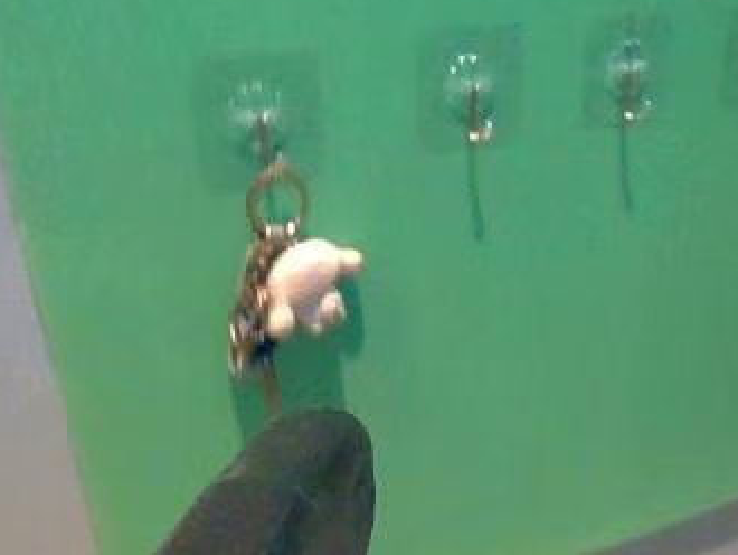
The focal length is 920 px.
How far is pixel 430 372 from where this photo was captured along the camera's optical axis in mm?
449

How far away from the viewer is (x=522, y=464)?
0.497m

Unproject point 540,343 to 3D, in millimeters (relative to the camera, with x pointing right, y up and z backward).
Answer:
(91, -35, -473)

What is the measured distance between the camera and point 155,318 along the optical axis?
381 millimetres

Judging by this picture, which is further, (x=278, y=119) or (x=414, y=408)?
(x=414, y=408)

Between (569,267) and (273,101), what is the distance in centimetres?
17.8

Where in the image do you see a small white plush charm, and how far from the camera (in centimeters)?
[300,285], 37.8 centimeters

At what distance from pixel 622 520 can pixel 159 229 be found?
1.140 feet

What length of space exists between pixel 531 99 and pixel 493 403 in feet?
0.517

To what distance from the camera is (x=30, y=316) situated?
1.208 ft

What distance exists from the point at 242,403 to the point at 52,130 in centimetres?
13.6

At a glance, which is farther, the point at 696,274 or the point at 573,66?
the point at 696,274

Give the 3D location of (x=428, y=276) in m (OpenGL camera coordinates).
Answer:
(0.029, 0.000, -0.431)

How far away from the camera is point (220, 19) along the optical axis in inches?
13.95

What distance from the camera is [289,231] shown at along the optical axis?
0.388 metres

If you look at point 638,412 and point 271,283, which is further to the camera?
point 638,412

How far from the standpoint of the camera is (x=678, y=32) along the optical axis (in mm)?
441

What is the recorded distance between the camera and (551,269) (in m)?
0.459
